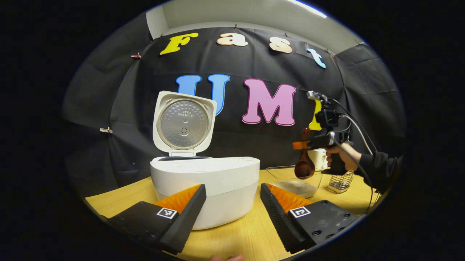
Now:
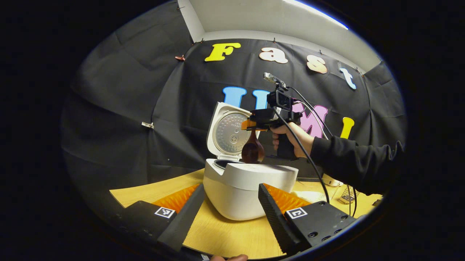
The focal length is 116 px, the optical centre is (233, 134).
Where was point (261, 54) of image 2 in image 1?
[218, 40]
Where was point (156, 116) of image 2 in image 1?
[113, 120]
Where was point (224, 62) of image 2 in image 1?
[179, 52]
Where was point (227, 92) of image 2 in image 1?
[181, 81]
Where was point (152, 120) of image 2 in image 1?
[109, 125]
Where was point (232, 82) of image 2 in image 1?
[186, 70]
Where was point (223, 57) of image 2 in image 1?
[178, 48]
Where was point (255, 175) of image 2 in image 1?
[179, 176]
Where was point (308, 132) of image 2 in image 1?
[277, 115]
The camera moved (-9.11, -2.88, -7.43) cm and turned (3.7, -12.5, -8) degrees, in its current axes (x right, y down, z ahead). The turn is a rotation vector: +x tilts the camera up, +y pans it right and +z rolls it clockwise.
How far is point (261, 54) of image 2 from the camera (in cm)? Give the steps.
In image 1: (218, 40)
Lens distortion: too large to triangulate
Estimated depth ≈ 69.6 cm
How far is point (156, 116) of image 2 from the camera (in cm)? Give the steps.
In image 1: (113, 120)
Lens distortion: too large to triangulate
Estimated depth ≈ 68.5 cm
